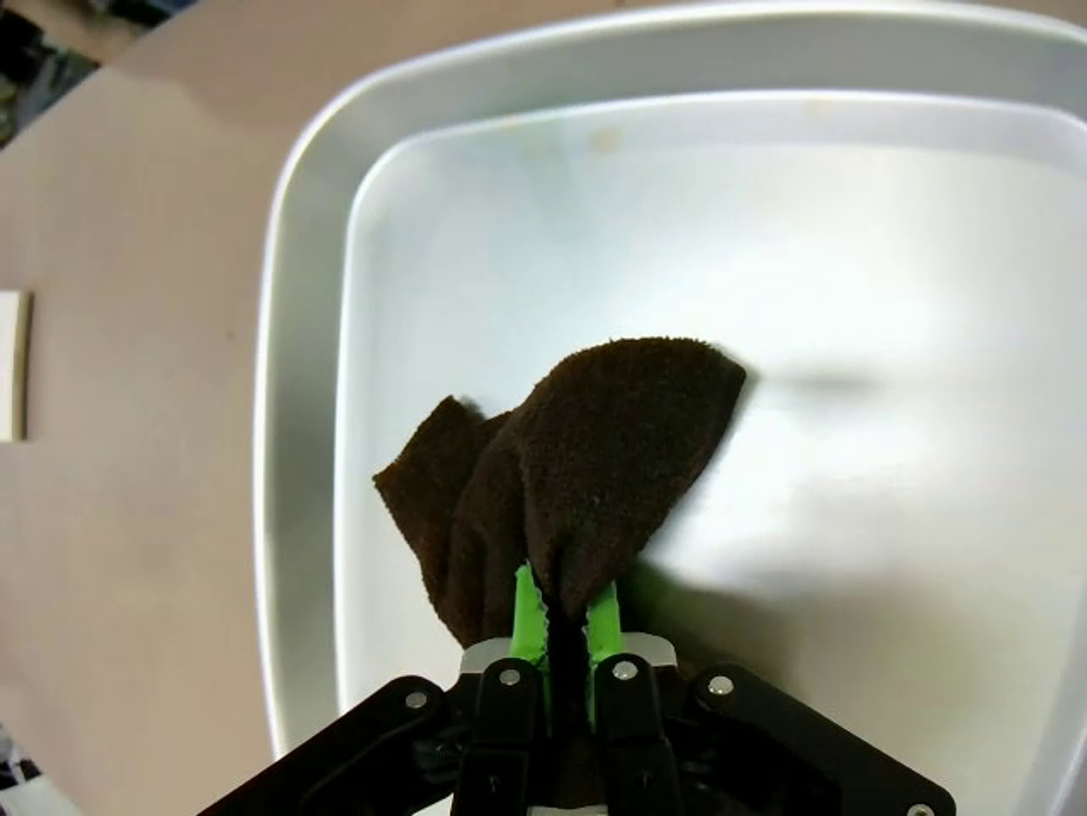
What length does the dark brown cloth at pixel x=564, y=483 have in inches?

3.4

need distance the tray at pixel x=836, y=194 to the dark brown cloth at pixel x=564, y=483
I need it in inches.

4.3

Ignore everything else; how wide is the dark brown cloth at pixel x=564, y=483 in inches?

1.9

